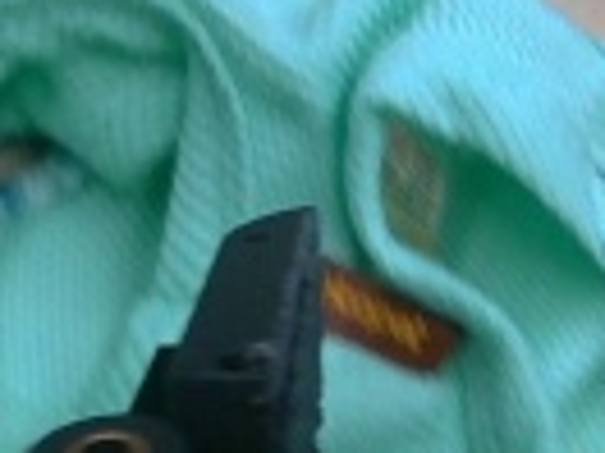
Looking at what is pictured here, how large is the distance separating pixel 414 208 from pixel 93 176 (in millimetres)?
61

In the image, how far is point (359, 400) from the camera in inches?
6.04

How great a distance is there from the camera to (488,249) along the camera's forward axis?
6.46 inches

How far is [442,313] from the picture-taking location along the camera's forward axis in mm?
157

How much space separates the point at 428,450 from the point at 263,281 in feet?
0.236

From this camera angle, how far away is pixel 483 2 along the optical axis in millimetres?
174

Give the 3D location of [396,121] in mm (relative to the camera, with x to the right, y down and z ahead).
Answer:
(15, -17, 158)

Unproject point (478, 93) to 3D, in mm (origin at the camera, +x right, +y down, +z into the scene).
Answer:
(29, -21, 158)

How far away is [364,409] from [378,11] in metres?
0.067

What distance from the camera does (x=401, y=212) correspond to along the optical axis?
162 millimetres

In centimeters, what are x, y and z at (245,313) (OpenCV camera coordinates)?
(-0.5, 0.7, 8.4)

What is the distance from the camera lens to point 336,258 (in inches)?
6.37

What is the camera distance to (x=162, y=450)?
7.1 centimetres

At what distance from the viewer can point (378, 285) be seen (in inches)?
6.27

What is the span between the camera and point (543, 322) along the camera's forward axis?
16.2 cm
